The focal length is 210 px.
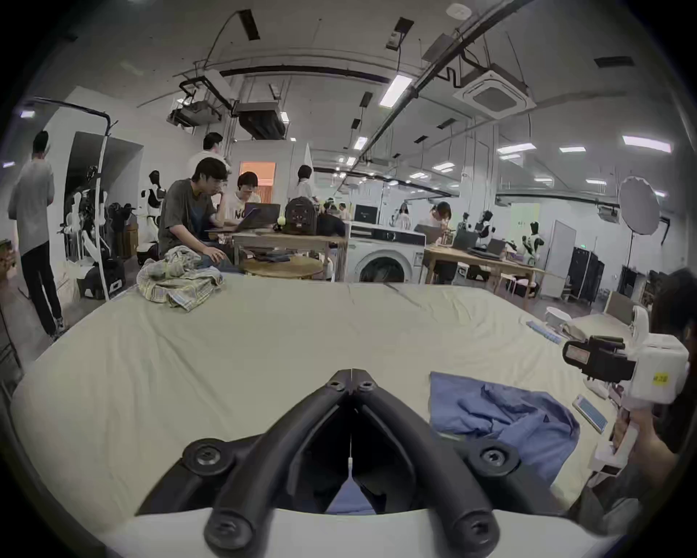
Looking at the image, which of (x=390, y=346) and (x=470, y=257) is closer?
(x=390, y=346)

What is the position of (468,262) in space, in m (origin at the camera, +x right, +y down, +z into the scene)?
(0.993, -0.140, 1.532)

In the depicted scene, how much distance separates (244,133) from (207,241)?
5.741 metres

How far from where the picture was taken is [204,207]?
1252mm

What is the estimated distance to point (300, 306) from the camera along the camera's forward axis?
70.1 centimetres

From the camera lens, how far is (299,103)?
5.473 metres

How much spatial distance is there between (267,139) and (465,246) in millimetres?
6084

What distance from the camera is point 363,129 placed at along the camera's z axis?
694.3cm

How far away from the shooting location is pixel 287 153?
17.115 ft

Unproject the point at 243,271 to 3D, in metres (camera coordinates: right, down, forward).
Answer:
(-0.845, -0.068, 1.524)

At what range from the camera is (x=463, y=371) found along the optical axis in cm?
43.5

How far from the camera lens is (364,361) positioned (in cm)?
46.0

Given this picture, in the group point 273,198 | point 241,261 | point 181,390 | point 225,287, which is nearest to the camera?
point 181,390

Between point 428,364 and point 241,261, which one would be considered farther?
point 241,261

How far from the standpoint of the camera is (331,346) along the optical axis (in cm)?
49.9

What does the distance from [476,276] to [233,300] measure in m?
4.511

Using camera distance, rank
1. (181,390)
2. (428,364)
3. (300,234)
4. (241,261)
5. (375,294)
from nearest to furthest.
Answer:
(181,390) < (428,364) < (375,294) < (300,234) < (241,261)

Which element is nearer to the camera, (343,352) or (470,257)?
(343,352)

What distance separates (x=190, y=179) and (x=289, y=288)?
3.901 feet

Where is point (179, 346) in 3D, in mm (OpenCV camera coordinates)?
(-403, 158, 370)

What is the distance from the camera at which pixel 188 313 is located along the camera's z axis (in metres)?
0.509

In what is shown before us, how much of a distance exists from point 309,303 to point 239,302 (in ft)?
0.824

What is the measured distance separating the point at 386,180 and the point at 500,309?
8282mm
